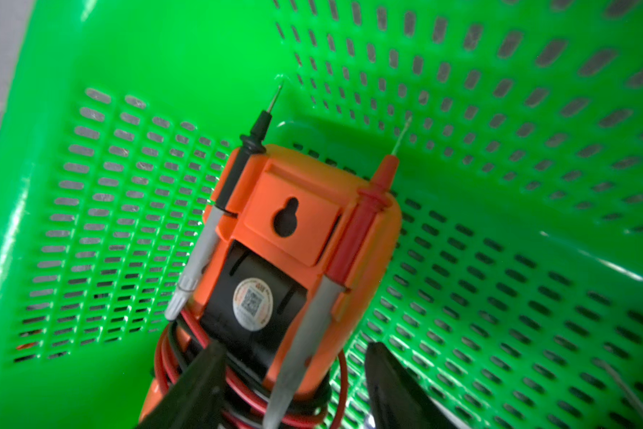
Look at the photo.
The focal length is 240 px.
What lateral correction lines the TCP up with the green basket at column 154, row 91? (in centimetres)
Left by 6.2 cm

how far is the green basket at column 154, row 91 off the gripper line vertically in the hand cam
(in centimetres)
Up by 8.5 cm

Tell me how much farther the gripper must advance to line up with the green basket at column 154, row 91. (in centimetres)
Roughly 4.9 cm

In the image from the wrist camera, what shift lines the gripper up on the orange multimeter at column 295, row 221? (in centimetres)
Left by 0.3 cm; up by 4.2 cm

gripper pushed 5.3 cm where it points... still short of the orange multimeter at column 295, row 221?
No

